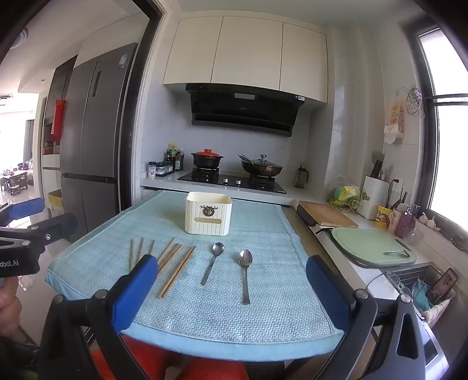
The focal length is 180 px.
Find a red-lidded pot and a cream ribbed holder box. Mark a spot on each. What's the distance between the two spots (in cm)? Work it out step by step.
Red-lidded pot: pixel (207, 158), depth: about 128.4 cm
Cream ribbed holder box: pixel (207, 210), depth: about 60.7 cm
Difference in the image plane: about 35.8 cm
Depth difference = 128.4 - 60.7 = 67.7 cm
Straight-line distance = sqrt(difference in the image plane^2 + depth difference^2) = sqrt(35.8^2 + 67.7^2) = 76.6 cm
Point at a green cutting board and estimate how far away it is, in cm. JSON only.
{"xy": [366, 245], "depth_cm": 48.6}
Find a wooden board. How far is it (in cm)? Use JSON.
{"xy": [325, 215], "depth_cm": 75.0}
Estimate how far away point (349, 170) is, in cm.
105.0
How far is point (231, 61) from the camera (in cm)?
101.9
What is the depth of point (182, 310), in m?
0.31
